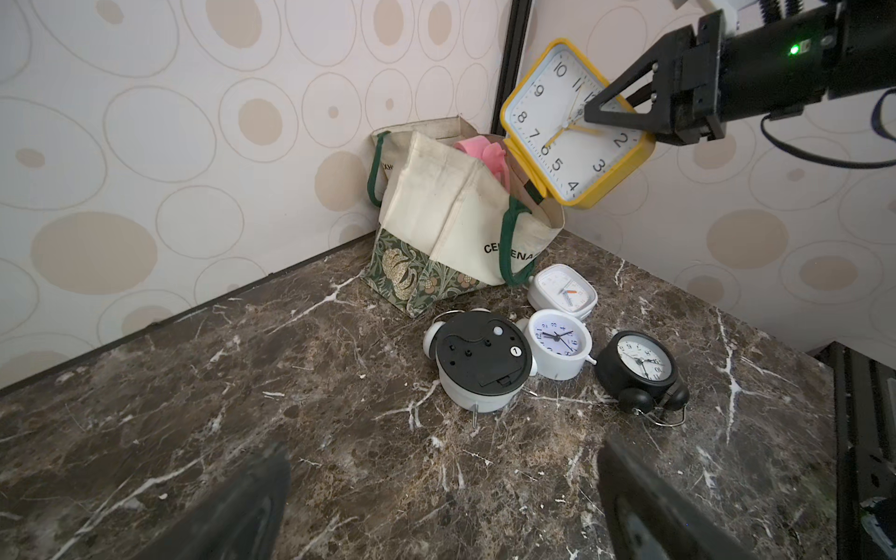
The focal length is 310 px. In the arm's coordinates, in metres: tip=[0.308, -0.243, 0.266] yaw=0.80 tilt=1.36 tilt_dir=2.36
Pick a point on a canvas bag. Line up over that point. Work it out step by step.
Canvas bag: pixel (437, 213)
Going straight down, the gripper lands: below the image
Gap right in the image ≈ -0.002 m
Gap up in the image ≈ 0.366 m
Image right, in the arm's axes = (cos(yaw), sin(yaw)) = (cos(0.80), sin(0.80)) = (0.697, 0.717)
Image up, in the arm's axes = (-sin(yaw), cos(yaw)) = (-0.717, 0.697)
Move = gap right × image right + gap up × image up = -0.002 × (0.697, 0.717) + 0.366 × (-0.717, 0.697) = (-0.264, 0.254) m
Goal = tip + move = (0.308, -0.243) + (-0.264, 0.254) = (0.044, 0.011) m
Length of the move = √((-0.264)² + 0.254²) = 0.366 m
Lined up to begin with (within 0.02 m)? 0.366 ≥ 0.02, so no
